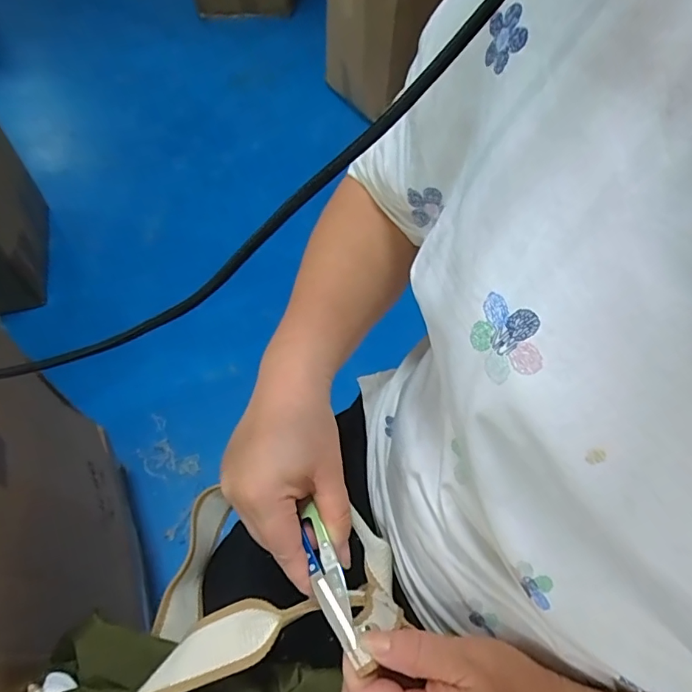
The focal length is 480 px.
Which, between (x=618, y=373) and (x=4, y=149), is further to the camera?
(x=4, y=149)

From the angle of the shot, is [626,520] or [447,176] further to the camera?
[447,176]

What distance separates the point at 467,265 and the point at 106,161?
154.5cm

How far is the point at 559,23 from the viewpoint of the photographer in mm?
188

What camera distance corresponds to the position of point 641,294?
0.17 m

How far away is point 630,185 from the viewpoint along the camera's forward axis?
177mm

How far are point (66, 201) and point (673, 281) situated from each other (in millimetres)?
1498

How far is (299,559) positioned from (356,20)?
1.69m

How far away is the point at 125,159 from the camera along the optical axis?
58.65 inches

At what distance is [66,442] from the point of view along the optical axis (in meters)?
0.67

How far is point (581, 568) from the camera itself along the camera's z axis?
0.737 feet

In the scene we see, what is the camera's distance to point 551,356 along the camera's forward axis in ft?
0.65

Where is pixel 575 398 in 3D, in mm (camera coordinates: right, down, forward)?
(91, 21, 190)

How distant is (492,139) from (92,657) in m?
0.41

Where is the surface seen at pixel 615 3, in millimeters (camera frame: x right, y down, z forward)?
(99, -126, 175)

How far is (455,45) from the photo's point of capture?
165 millimetres

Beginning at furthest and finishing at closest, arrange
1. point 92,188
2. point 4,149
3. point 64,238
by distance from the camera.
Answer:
point 92,188, point 64,238, point 4,149

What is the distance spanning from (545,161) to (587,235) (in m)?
0.04

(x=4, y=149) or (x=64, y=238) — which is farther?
(x=64, y=238)

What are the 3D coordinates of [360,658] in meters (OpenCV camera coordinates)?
(0.008, 0.169, 0.261)

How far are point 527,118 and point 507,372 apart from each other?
0.352ft

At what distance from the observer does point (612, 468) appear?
182 mm

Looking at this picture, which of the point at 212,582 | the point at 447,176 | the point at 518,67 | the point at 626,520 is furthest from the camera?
the point at 212,582
